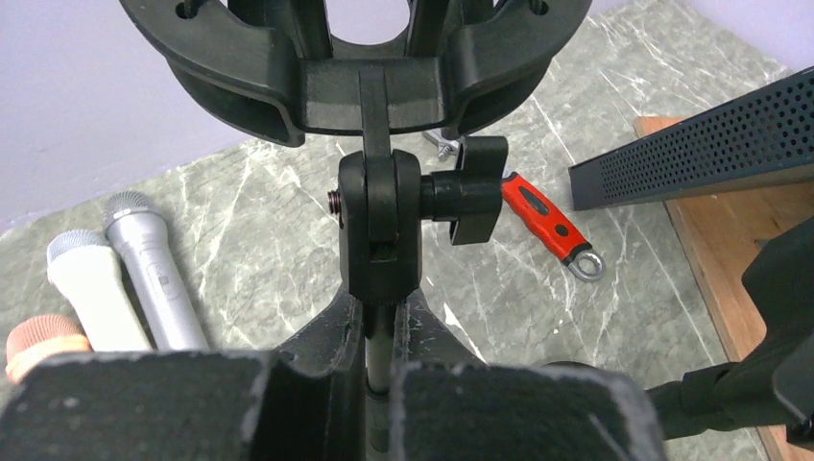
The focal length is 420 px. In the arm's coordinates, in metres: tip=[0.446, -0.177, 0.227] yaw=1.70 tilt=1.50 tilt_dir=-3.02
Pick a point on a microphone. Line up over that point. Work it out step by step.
Microphone: at (133, 220)
Spot straight below the gripper: (389, 281)
Offset right in the image ~ -0.226 m
Offset up in the image ~ 0.139 m
Image right, in the arm's axes = (cos(yaw), sin(yaw)) = (cos(1.70), sin(1.70)) = (-0.129, 0.992)
Image up, in the arm's axes = (-sin(yaw), cos(yaw)) = (-0.992, -0.129)
Move = offset right * image right + offset up * image up = -0.226 * (-0.129, 0.992) + 0.139 * (-0.992, -0.129) = (-0.109, -0.242) m
Goal = tip + move = (0.446, -0.177) + (-0.109, -0.242) = (0.337, -0.419) m
Distance to move = sqrt((-0.109)**2 + (-0.242)**2) = 0.265 m
Lined up before moving (within 0.02 m)? 0.265 >= 0.02, so no
